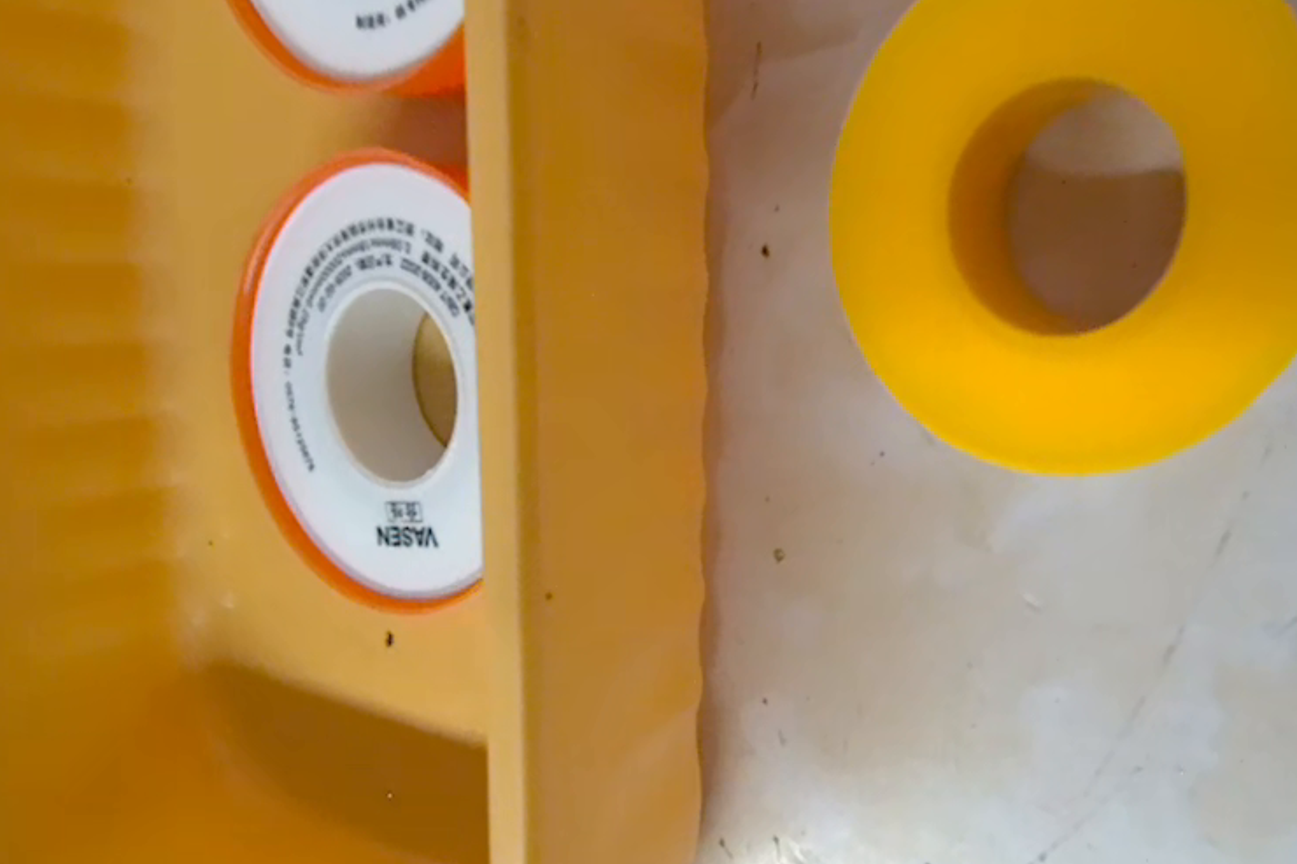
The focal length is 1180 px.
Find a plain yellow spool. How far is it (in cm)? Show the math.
Location: (1071, 13)
Edge pixels: (906, 16), (1272, 381)
Span in pixels = √((1272 − 906)² + (381 − 16)²) = 517 px
Actual span ≈ 5.8 cm
Distance = focal length × actual span / span in pixels = 1180 × 5.8 / 517 = 13.2 cm
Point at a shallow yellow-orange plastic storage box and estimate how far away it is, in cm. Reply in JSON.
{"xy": [300, 831], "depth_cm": 26.2}
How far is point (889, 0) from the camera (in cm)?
16.9
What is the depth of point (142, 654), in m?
0.274
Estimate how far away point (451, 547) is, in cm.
20.2
